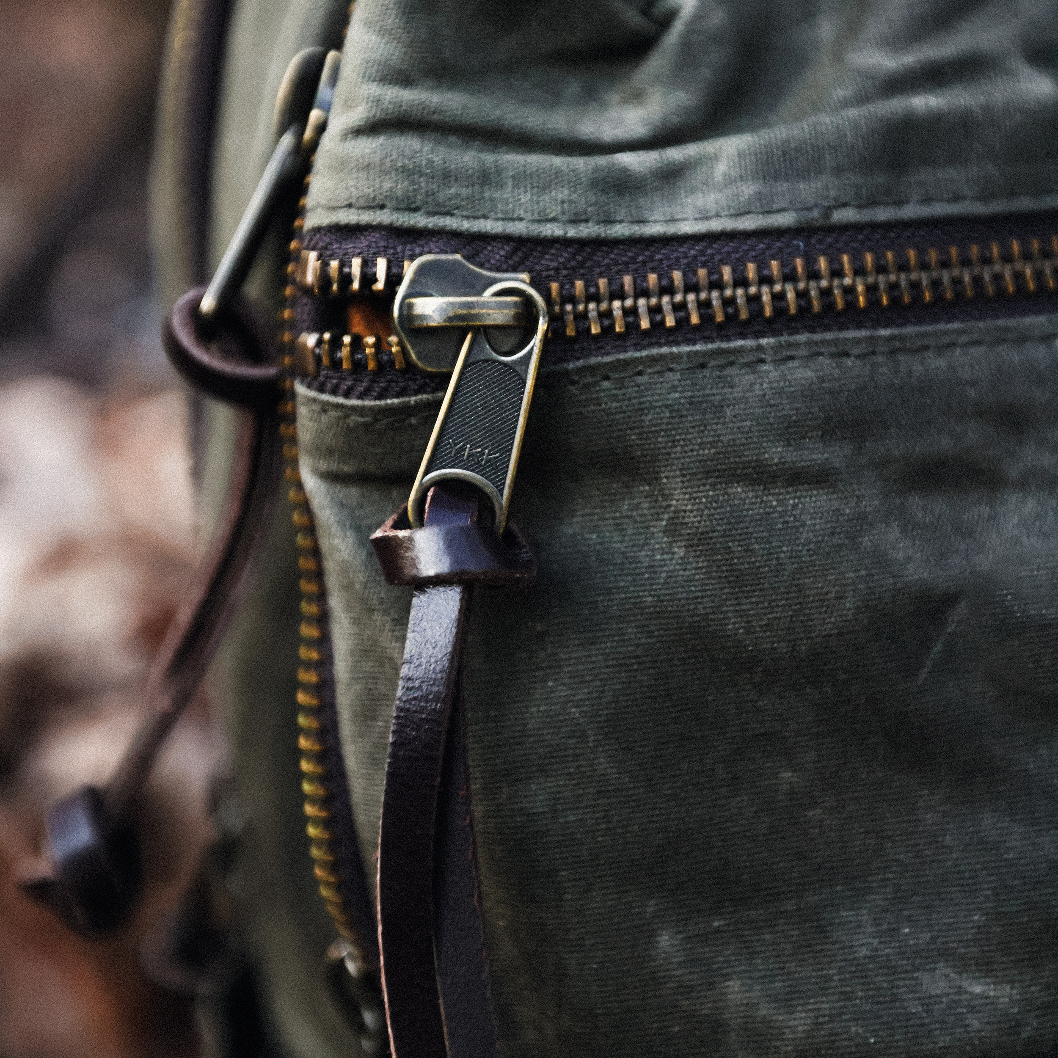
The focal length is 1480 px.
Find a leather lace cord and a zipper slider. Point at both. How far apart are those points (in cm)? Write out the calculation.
Leather lace cord: at (191, 632), depth ≈ 24.7 cm
Zipper slider: at (474, 375), depth ≈ 19.6 cm
Difference across the image ≈ 6.2 cm
Depth difference = 24.7 − 19.6 = 5.1 cm
Distance = √(difference across the image² + depth difference²) = √(6.2² + 5.1²) = 8.0 cm
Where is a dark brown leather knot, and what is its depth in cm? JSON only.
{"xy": [452, 555], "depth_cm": 19.2}
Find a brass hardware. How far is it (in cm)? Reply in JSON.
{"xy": [483, 413], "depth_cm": 19.5}
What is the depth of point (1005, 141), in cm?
20.7
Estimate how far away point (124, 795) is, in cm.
24.9
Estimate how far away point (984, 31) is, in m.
0.210
